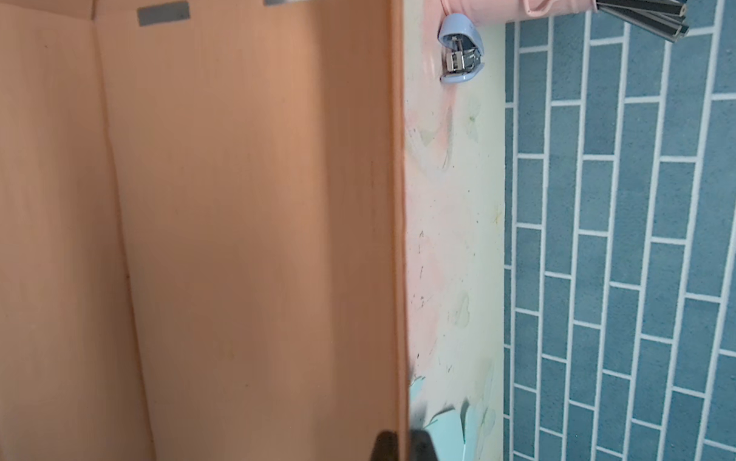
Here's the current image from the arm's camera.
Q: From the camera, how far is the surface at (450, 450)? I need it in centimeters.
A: about 43.2 centimeters
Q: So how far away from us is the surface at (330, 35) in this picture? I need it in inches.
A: about 4.0 inches
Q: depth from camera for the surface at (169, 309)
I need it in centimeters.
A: about 15.5 centimeters
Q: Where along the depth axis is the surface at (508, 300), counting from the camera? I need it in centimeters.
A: about 62.2 centimeters
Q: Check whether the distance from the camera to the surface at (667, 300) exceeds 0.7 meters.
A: no
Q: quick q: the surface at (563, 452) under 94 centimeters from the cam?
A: yes
